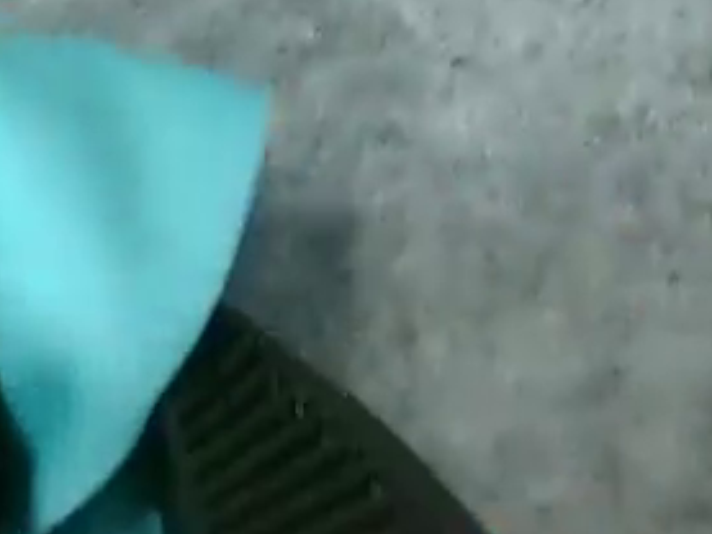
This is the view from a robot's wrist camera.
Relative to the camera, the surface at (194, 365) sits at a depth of 11.5 cm.
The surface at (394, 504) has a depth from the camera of 9.9 cm.
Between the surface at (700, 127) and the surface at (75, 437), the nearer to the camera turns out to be the surface at (75, 437).
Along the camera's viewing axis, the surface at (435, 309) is 14.1 cm out.
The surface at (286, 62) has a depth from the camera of 13.7 cm.
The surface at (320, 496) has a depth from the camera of 9.9 cm.
